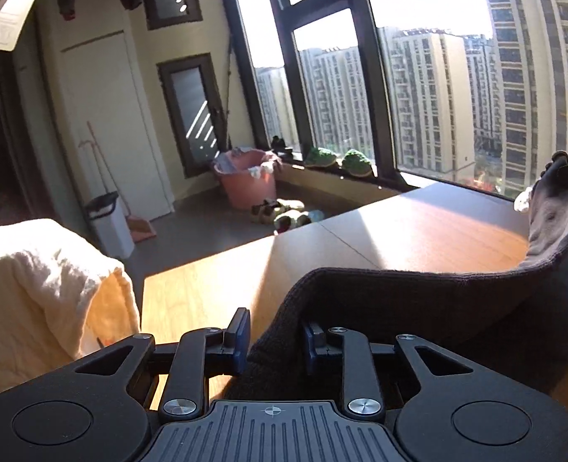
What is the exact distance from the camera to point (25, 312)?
16.4 centimetres

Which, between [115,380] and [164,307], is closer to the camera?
[115,380]

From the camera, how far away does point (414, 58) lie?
1162mm

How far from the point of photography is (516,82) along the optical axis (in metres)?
0.849

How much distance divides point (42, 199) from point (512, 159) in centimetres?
208.2

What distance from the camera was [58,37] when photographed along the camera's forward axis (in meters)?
1.594

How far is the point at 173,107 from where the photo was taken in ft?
7.532

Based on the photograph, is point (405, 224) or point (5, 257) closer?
point (5, 257)

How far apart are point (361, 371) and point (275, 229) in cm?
165.9

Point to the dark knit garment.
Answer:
(417, 299)

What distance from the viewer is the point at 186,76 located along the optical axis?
225.8cm

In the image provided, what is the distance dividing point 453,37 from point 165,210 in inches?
90.91

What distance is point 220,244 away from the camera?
1.754 m

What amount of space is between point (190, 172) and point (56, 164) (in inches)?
44.25

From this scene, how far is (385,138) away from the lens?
1445 millimetres

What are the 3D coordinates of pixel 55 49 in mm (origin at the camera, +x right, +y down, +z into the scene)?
(-1726, -1416, 1623)

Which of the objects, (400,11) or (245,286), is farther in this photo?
(400,11)

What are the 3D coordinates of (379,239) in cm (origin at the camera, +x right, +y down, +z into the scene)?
(12.2, 1.0, 38.9)
